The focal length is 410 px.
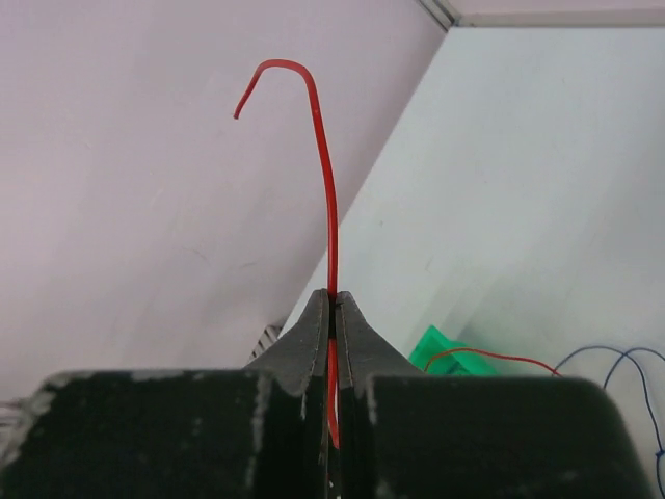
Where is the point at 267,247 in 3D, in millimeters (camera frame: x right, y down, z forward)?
(-133, 3, 824)

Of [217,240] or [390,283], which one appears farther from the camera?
[217,240]

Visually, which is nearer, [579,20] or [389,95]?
[579,20]

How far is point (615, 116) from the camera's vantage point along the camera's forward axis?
483 millimetres

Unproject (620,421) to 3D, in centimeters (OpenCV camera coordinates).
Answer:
(2.3, 1.4, 3.1)

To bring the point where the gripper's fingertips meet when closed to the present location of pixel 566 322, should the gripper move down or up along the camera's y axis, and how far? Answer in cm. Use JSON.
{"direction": "down", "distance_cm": 7.1}

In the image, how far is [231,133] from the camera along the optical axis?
692mm

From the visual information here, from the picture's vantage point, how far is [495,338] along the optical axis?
509 millimetres

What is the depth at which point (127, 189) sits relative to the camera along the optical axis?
0.65 meters

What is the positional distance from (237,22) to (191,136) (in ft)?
0.62

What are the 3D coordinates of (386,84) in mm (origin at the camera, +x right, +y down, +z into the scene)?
(103, -315, 790)

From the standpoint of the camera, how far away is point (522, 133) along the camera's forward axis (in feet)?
1.88

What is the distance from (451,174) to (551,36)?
0.786 feet

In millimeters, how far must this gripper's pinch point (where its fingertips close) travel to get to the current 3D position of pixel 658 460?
407

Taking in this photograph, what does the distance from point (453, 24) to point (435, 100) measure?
0.573 feet

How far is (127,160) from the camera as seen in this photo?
0.63m

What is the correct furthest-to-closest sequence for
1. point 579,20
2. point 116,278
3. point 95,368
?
point 95,368
point 116,278
point 579,20

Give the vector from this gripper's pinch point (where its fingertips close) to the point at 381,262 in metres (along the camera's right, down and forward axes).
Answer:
(0.085, 0.011, 0.552)

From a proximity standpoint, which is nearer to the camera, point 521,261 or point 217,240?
point 521,261

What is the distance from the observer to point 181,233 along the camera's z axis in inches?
28.58

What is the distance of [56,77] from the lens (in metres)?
0.55

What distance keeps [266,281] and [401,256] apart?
322 mm

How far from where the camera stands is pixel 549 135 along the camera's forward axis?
541mm

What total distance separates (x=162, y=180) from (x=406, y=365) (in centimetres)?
67.7

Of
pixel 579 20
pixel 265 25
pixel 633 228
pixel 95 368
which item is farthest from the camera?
pixel 95 368

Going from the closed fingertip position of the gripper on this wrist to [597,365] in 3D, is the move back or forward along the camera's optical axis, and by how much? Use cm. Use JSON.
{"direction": "forward", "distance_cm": 26.8}

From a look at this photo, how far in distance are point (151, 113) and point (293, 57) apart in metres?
0.25
